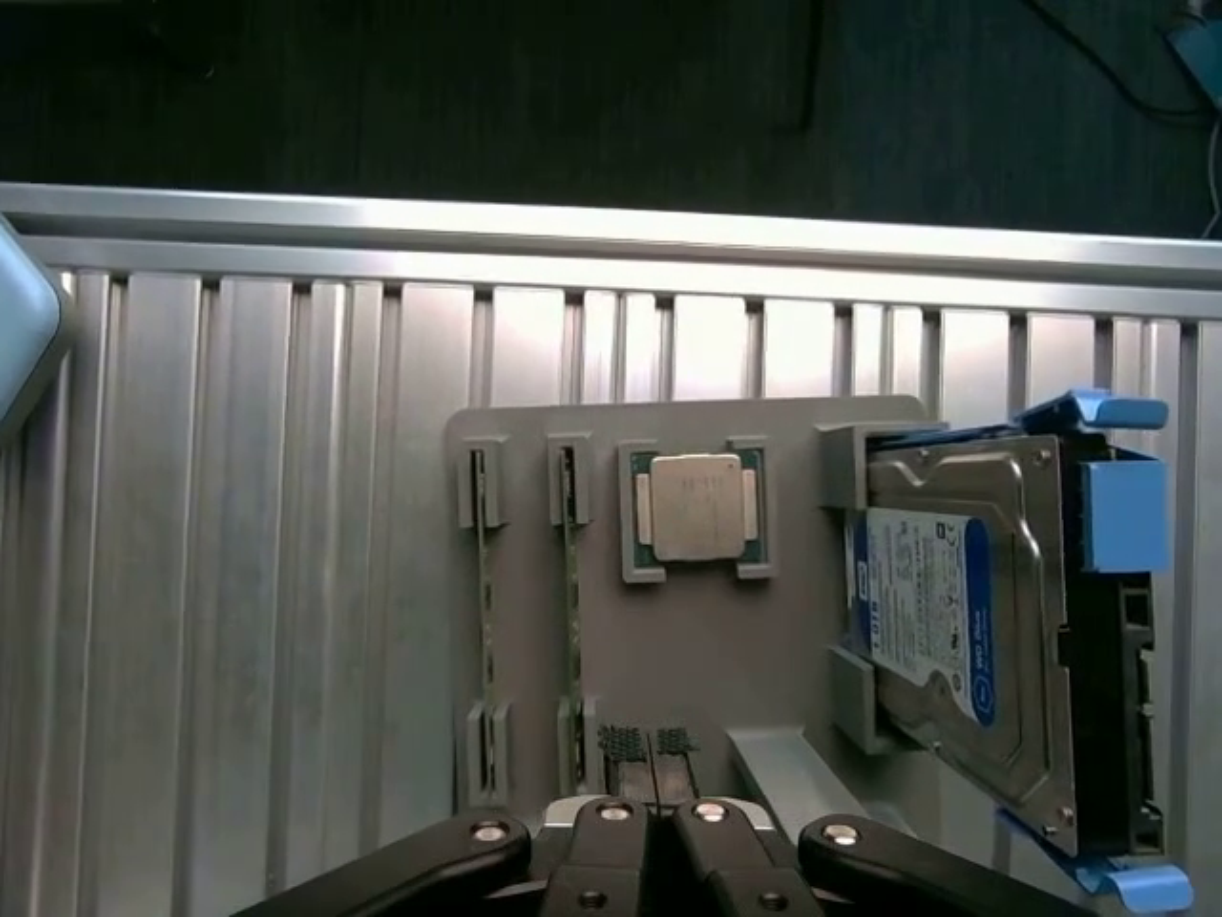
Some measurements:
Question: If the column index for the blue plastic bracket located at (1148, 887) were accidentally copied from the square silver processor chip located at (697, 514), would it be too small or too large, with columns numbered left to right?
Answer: too small

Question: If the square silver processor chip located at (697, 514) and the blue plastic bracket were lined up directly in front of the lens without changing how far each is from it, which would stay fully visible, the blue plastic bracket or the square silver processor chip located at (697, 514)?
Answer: the blue plastic bracket

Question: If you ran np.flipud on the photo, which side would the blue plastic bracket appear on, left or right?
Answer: right

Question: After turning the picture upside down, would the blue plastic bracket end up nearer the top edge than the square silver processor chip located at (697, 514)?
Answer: yes

